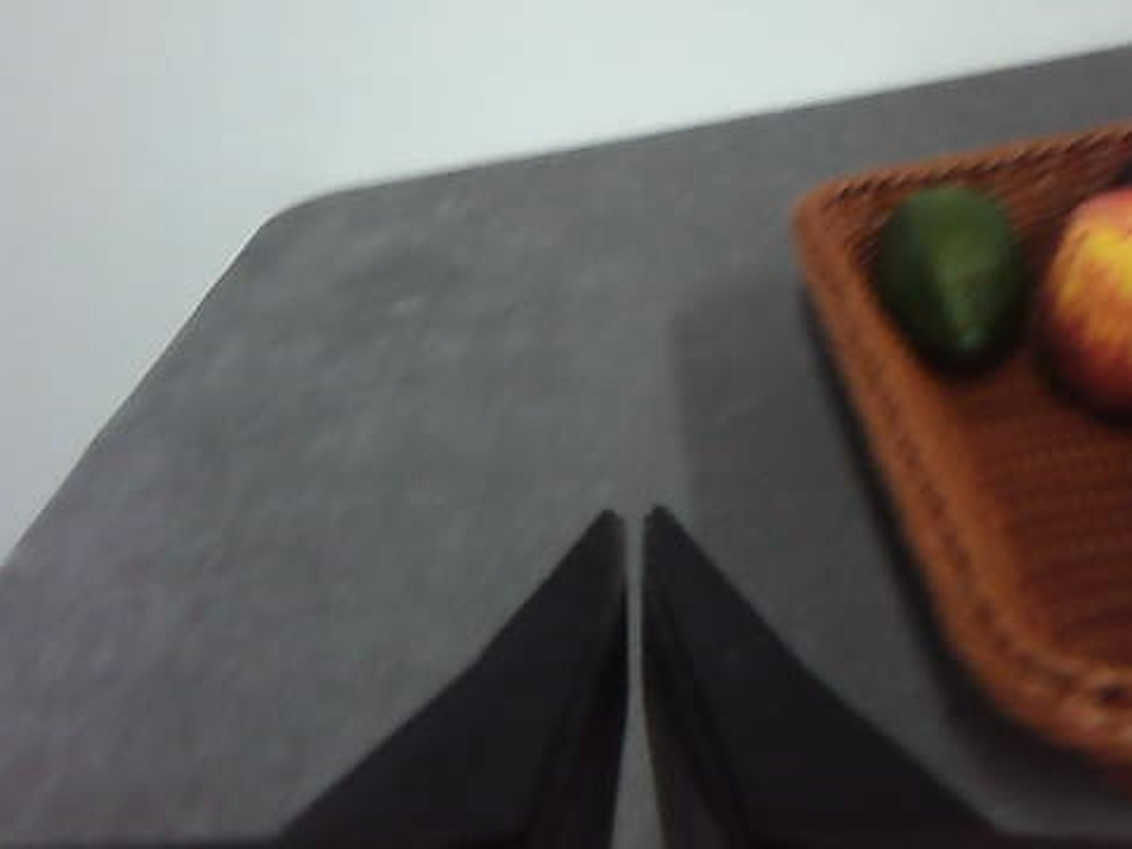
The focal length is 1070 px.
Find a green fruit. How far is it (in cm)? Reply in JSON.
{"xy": [951, 272], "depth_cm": 37.9}
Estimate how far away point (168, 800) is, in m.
0.305
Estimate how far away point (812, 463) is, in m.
0.386
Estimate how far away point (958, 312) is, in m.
0.375
